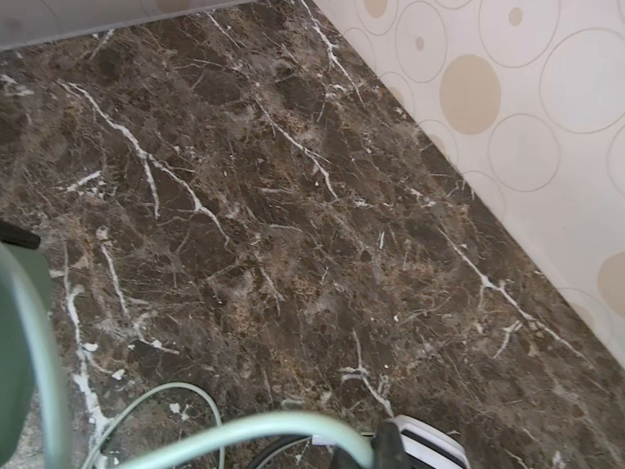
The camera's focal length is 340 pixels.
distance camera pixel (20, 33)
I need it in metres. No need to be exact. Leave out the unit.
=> 0.59
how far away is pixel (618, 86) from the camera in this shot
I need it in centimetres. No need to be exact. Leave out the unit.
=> 32
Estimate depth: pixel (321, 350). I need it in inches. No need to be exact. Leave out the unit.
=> 16
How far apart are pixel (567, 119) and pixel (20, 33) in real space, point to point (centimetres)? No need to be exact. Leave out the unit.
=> 77
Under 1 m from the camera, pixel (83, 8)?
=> yes
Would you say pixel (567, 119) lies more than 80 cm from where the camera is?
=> no
